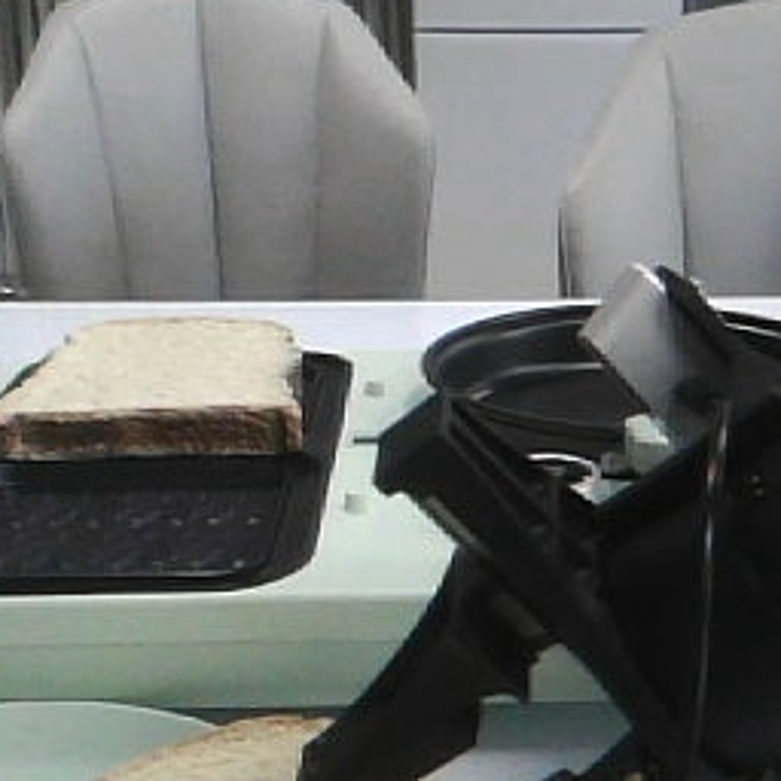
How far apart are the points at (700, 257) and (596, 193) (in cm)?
13.1
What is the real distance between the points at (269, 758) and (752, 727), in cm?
14.2
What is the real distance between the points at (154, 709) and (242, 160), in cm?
149.5
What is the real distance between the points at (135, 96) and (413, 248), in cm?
37.0
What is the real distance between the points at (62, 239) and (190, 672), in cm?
137.3
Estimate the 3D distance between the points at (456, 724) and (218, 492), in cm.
21.5
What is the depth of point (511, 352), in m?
0.628
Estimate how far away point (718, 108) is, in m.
1.402
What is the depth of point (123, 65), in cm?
175.8
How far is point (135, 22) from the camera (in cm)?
177.1
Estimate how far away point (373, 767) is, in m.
0.334
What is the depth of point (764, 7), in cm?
145.0
